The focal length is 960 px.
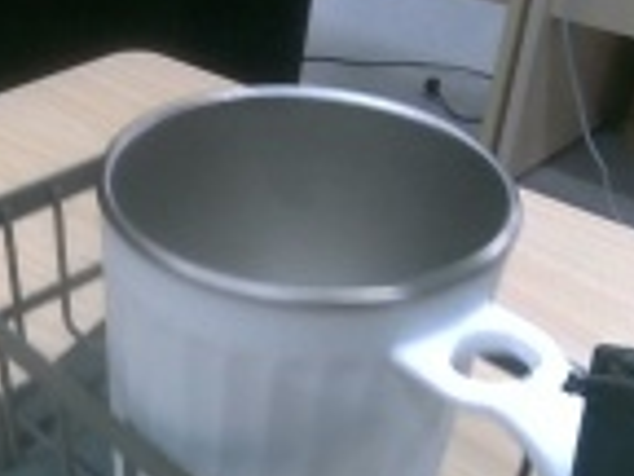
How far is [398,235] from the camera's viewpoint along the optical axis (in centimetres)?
24.1

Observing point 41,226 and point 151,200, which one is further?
point 41,226

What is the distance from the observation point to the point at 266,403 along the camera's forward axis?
184mm

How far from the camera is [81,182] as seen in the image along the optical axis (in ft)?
0.988

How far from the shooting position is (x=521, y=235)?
19.40 inches

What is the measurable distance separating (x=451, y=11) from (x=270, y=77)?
108.4cm

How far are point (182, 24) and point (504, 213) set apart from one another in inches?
54.11

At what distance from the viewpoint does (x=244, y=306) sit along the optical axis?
17.1 cm

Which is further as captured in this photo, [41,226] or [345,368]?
[41,226]

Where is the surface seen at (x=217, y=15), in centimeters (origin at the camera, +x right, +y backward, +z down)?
(-16.5, -158.6, -35.8)

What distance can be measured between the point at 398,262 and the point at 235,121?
0.172ft

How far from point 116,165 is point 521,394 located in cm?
9.3

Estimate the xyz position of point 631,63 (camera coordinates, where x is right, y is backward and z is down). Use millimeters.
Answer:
(592, -2063, -331)

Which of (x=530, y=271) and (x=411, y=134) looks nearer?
(x=411, y=134)

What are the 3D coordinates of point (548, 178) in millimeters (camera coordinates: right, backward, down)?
(422, -1960, -107)

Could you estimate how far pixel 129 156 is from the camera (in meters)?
0.210

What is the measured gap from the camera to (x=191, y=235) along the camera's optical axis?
23.6 cm

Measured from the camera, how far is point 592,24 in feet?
5.692

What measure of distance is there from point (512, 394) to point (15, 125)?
0.447 meters

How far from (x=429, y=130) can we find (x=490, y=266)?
0.057 m

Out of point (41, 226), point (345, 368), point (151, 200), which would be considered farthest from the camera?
point (41, 226)

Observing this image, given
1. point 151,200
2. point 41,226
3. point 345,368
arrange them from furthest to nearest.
point 41,226 > point 151,200 > point 345,368

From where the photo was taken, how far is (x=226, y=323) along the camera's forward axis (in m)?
0.175
